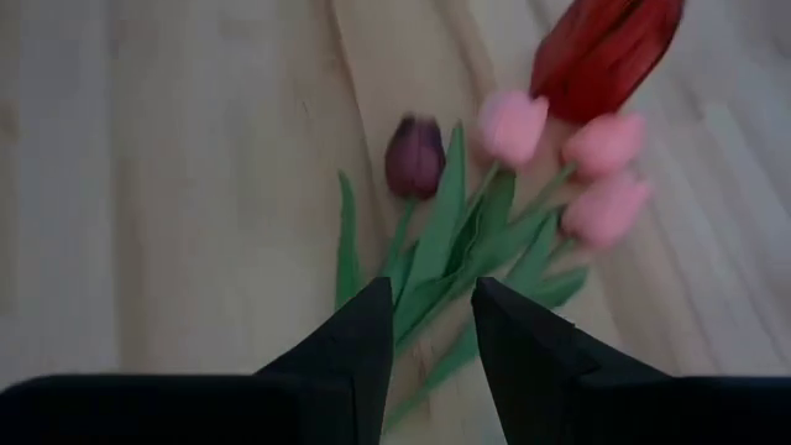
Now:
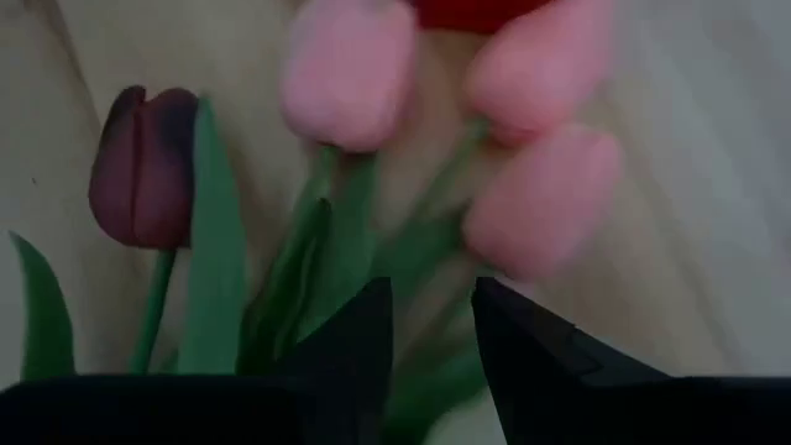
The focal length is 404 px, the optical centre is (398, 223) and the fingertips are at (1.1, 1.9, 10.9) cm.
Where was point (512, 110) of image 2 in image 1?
[590, 162]
